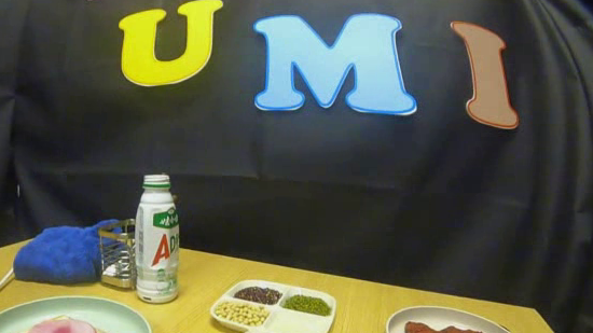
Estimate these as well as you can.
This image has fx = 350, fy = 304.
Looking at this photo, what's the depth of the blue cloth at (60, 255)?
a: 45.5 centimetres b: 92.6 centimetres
a
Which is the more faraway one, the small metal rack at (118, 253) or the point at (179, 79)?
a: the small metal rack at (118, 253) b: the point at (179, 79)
b
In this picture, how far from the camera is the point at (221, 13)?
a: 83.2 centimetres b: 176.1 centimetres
a
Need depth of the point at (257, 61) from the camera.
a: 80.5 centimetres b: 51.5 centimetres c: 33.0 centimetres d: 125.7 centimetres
a
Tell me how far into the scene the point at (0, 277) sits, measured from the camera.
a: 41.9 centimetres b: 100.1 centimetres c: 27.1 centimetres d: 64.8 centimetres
a
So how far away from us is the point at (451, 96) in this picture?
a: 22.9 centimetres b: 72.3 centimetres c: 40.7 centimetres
b
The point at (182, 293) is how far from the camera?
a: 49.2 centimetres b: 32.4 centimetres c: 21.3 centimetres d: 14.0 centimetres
a
